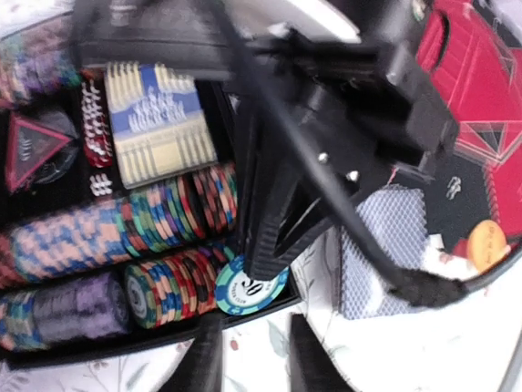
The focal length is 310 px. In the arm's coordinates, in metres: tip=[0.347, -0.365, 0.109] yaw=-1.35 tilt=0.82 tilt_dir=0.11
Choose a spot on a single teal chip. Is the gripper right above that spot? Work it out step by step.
Single teal chip: pixel (250, 293)
Where the gripper would land: (243, 312)
Error right in the image ≈ 0.003 m
Error up in the image ≈ 0.010 m
Image right, in the arm's axes = (cos(yaw), sin(yaw)) = (cos(-1.35), sin(-1.35)) = (0.219, -0.976)
Image up, in the arm's axes = (-sin(yaw), cos(yaw)) = (0.976, 0.219)
Move = error right * image right + error up * image up = 0.003 * (0.219, -0.976) + 0.010 * (0.976, 0.219) = (0.010, -0.001) m
New position = tip + move = (0.347, -0.365) + (0.010, -0.001) = (0.357, -0.366) m
Distance to move = sqrt(0.010^2 + (-0.001)^2) = 0.010 m
Lined up (within 0.02 m)? 0.010 < 0.02, so yes
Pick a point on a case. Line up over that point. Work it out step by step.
Case: pixel (76, 355)
Where the gripper would land: (243, 312)
Error right in the image ≈ -0.098 m
Error up in the image ≈ -0.038 m
Image right, in the arm's axes = (cos(yaw), sin(yaw)) = (cos(-1.35), sin(-1.35)) = (0.219, -0.976)
Image up, in the arm's axes = (-sin(yaw), cos(yaw)) = (0.976, 0.219)
Move = error right * image right + error up * image up = -0.098 * (0.219, -0.976) + (-0.038) * (0.976, 0.219) = (-0.059, 0.087) m
New position = tip + move = (0.347, -0.365) + (-0.059, 0.087) = (0.288, -0.278) m
Distance to move = sqrt((-0.059)^2 + 0.087^2) = 0.105 m
Lined up before moving (within 0.02 m)? 0.105 >= 0.02, so no
